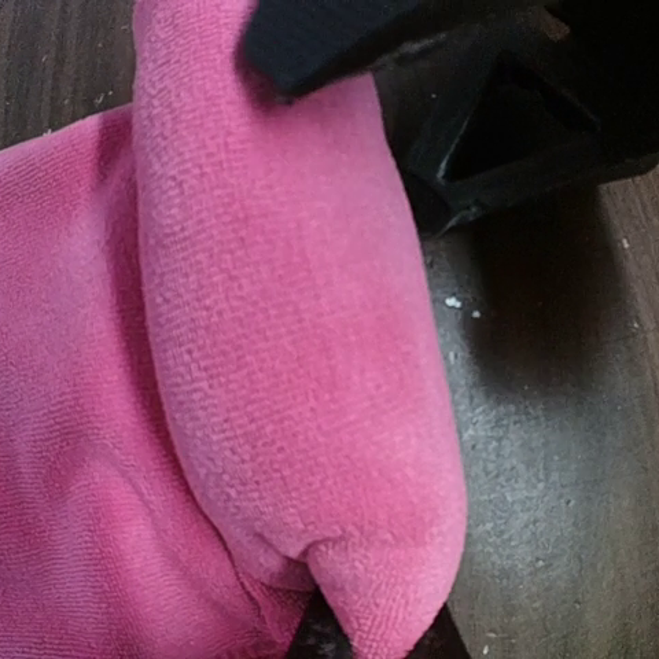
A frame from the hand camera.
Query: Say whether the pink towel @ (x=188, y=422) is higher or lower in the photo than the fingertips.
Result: higher
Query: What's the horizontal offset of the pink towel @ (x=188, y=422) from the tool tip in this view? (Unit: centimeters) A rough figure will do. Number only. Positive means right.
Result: -3
